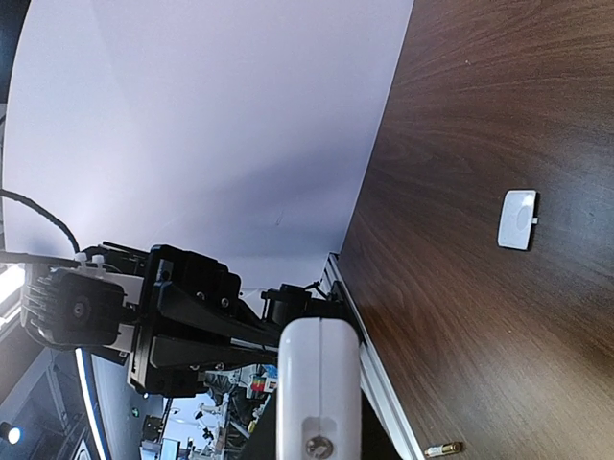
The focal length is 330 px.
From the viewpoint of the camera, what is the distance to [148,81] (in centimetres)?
59.2

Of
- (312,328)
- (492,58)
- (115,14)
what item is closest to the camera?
(312,328)

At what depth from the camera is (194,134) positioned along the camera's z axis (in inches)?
25.37

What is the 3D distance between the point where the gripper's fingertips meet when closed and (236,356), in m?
0.085

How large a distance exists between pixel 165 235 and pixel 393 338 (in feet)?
1.872

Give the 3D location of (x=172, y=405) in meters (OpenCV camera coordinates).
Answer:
(-1.740, 2.221, 3.390)

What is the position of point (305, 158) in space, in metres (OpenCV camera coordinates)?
(-0.013, -0.148, 0.683)

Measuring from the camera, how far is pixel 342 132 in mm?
668

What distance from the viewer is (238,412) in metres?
3.083

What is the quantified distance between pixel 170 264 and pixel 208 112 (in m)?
0.524

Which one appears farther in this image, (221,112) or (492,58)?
(221,112)

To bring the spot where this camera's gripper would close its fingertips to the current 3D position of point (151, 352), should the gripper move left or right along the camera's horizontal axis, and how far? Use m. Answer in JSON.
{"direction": "left", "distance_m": 0.095}

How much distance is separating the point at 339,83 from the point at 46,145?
72.4cm

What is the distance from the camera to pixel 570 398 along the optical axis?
142 mm

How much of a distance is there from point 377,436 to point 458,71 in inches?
16.94

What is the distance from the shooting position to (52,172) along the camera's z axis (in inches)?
24.85

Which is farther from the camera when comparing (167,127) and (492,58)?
(167,127)

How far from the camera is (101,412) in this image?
3.571m

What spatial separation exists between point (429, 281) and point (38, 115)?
35.75 inches

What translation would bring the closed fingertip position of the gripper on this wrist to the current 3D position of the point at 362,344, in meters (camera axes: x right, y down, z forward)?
(0.078, 0.128, 0.393)

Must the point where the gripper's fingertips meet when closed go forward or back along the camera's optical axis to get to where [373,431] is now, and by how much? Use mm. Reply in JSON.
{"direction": "back", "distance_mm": 25}

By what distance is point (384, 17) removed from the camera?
582mm

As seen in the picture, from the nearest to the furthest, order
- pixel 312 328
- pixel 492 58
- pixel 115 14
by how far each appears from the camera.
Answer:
pixel 312 328, pixel 492 58, pixel 115 14

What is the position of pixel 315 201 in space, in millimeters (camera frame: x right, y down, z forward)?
(8, -58, 717)

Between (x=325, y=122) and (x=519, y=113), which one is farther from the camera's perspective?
(x=325, y=122)

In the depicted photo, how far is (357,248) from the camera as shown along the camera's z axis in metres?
0.610

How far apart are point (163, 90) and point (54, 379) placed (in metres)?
4.504
